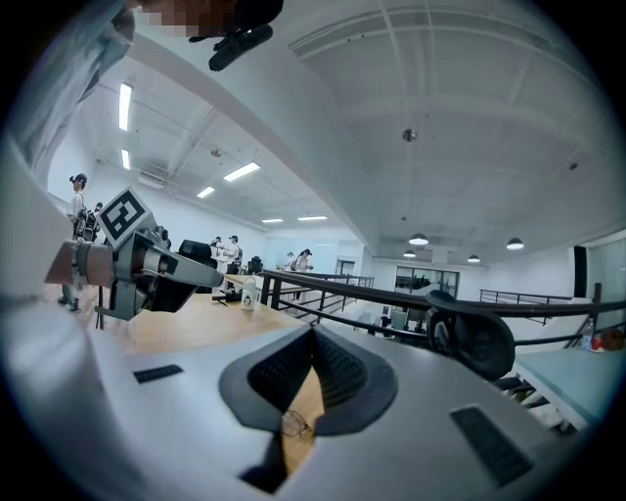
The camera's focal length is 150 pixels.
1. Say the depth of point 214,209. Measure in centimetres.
Estimated at 497.8 cm.
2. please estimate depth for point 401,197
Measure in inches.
Roughly 142.0 in.
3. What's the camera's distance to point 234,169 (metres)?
3.611 m from the camera.
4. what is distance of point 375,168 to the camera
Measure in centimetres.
Point 375,168 sits about 289.0 cm away.
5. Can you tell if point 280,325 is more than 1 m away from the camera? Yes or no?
no
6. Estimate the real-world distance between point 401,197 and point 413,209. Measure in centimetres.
My estimate is 79.7 cm.
